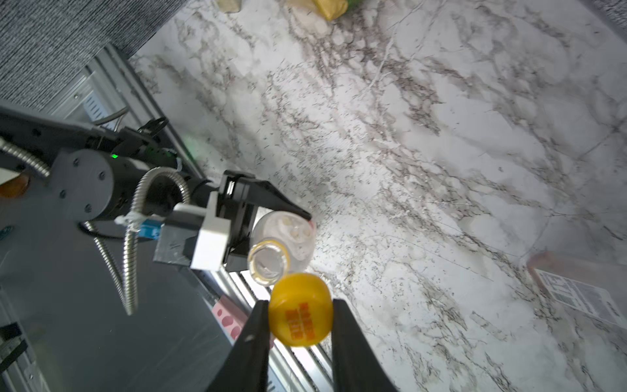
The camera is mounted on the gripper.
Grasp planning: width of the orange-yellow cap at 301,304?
That'd be about 2.6 centimeters.
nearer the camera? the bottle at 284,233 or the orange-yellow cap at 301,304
Closer: the orange-yellow cap
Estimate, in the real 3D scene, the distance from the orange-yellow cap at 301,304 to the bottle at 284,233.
Approximately 11.8 centimeters.
